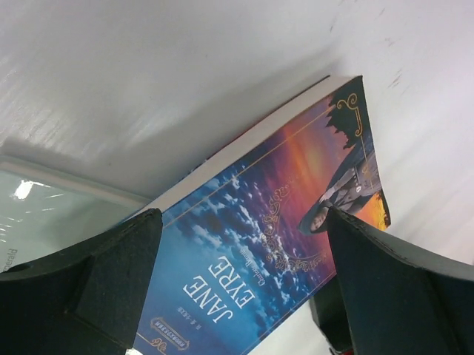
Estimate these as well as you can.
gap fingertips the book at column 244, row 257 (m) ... 0.048
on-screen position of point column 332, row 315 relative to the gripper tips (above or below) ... below
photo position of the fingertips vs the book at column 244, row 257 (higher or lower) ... higher
